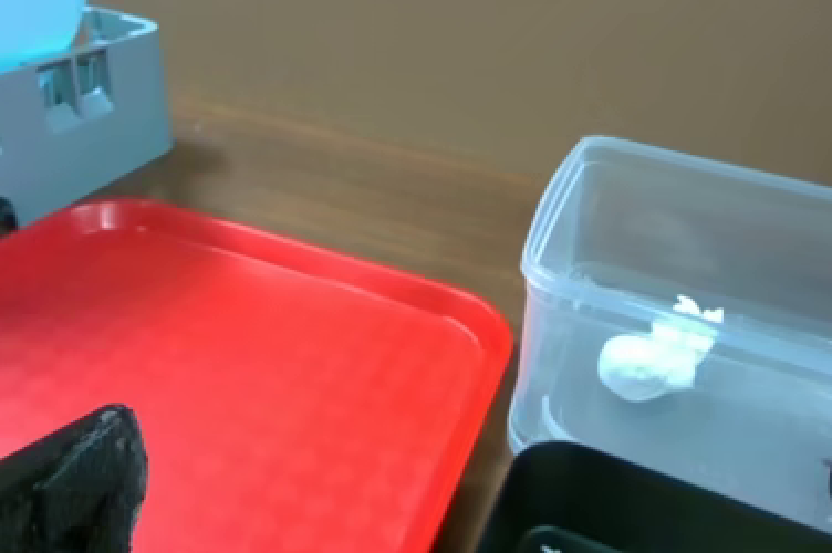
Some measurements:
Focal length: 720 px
**Distance, please: fingertips to the black tray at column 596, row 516.**
About 238 millimetres

